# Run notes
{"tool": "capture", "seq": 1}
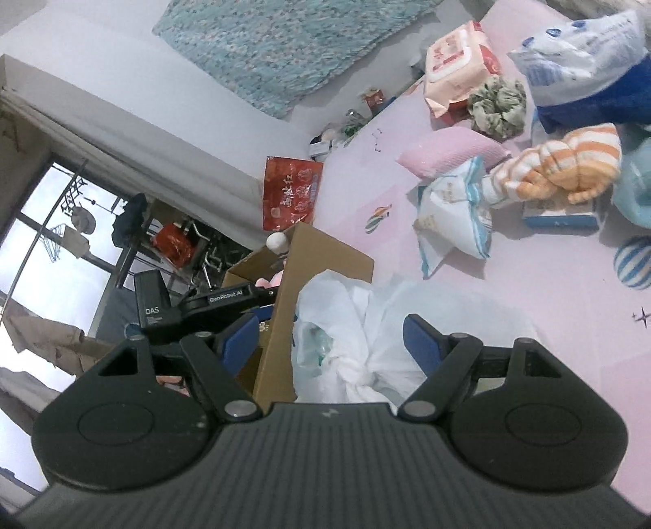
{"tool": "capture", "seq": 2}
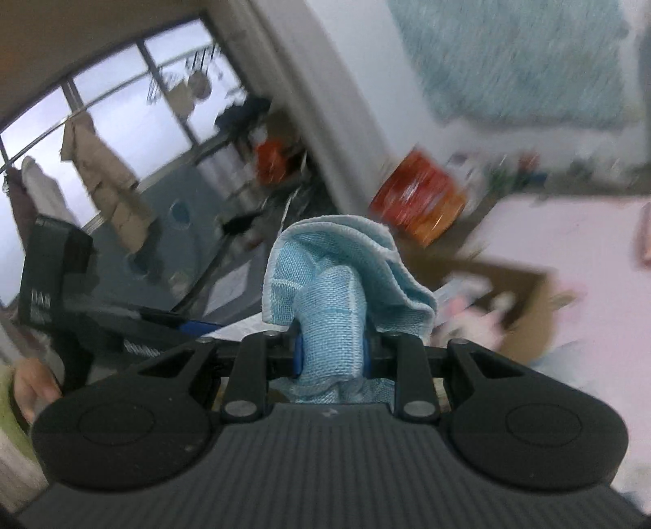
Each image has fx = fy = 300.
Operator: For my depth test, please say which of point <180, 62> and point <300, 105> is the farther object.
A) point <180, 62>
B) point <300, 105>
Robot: A)
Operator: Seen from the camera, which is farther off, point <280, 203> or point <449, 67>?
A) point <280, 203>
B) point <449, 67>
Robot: A)
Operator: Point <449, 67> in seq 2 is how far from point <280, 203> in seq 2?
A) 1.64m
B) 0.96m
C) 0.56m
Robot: A)
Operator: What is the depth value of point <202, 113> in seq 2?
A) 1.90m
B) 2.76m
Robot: B)
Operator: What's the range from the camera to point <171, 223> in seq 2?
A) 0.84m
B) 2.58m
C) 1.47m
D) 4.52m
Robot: B)
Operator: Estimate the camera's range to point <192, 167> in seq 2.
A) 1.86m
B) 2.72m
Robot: B)
